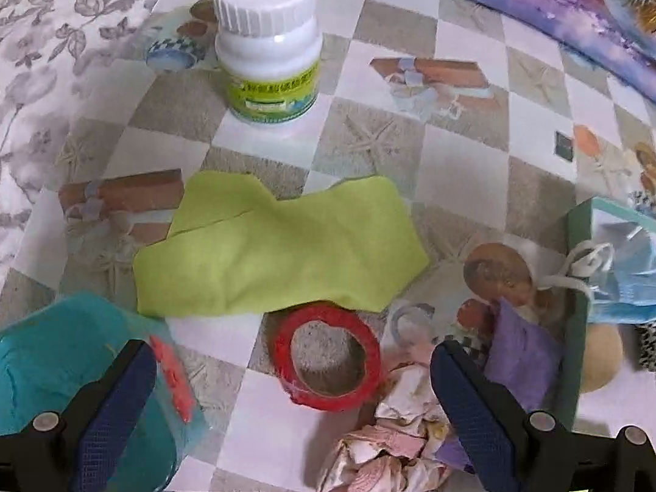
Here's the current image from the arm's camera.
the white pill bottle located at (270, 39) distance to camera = 0.160 metres
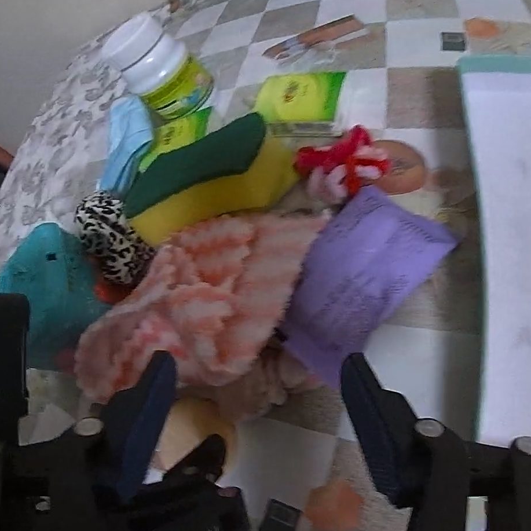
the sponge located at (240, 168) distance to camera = 0.180 metres
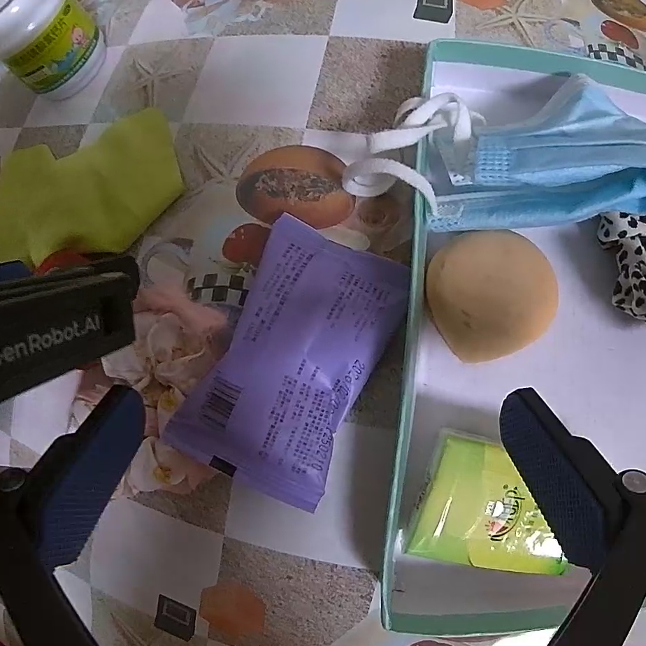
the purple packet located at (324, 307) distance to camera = 0.154 metres
